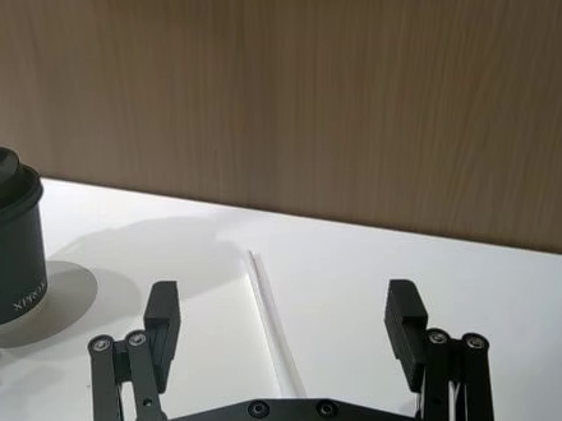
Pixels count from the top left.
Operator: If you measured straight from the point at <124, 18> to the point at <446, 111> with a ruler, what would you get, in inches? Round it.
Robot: Roughly 11 inches in a straight line.
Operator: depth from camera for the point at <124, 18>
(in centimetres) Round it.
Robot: It's about 42 centimetres away.
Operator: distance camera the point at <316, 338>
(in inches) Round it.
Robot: Approximately 13 inches.
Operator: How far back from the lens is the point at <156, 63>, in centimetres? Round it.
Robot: Around 43 centimetres.
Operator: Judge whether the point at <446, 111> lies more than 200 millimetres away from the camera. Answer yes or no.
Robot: Yes
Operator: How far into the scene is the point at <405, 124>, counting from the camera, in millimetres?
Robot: Somewhere near 396 millimetres.
